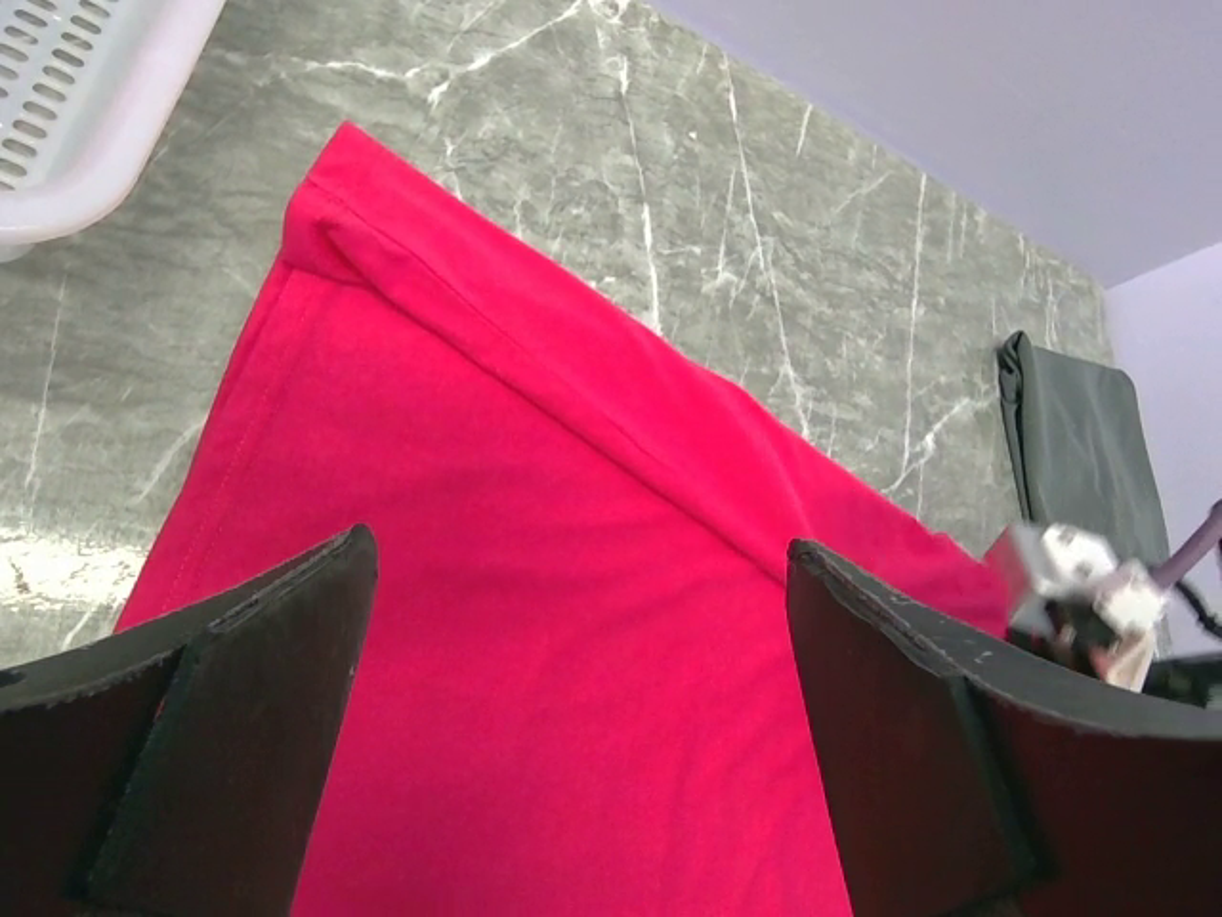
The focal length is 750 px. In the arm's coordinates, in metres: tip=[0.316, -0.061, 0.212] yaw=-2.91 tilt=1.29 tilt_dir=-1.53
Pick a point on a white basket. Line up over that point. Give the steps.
White basket: at (96, 71)
Going straight down, the gripper lands at: (330, 642)
Offset right in the picture: about -0.128 m
Offset up in the picture: about 0.219 m
Picture right, in the arm's axes = (cos(yaw), sin(yaw)) = (cos(-2.91), sin(-2.91)) = (-0.973, -0.230)
Picture up, in the arm's axes = (-sin(yaw), cos(yaw)) = (0.230, -0.973)
Move = offset right * picture right + offset up * picture up = -0.128 * (-0.973, -0.230) + 0.219 * (0.230, -0.973) = (0.175, -0.184) m
Target = tip + move = (0.316, -0.061) + (0.175, -0.184) = (0.491, -0.245) m
Distance to move = sqrt(0.175^2 + (-0.184)^2) = 0.254 m
Lined up before moving (within 0.02 m)? 0.254 >= 0.02, so no
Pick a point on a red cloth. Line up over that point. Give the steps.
Red cloth: at (575, 736)
Going straight down, the gripper lands at: (330, 642)
Offset right in the picture: about 0.119 m
Offset up in the picture: about -0.035 m
Picture right, in the arm's axes = (cos(yaw), sin(yaw)) = (cos(-2.91), sin(-2.91)) = (-0.973, -0.230)
Picture up, in the arm's axes = (-sin(yaw), cos(yaw)) = (0.230, -0.973)
Move = offset right * picture right + offset up * picture up = 0.119 * (-0.973, -0.230) + (-0.035) * (0.230, -0.973) = (-0.124, 0.007) m
Target = tip + move = (0.316, -0.061) + (-0.124, 0.007) = (0.192, -0.054) m
Distance to move = sqrt((-0.124)^2 + 0.007^2) = 0.124 m
Lined up before moving (within 0.02 m)? 0.124 >= 0.02, so no
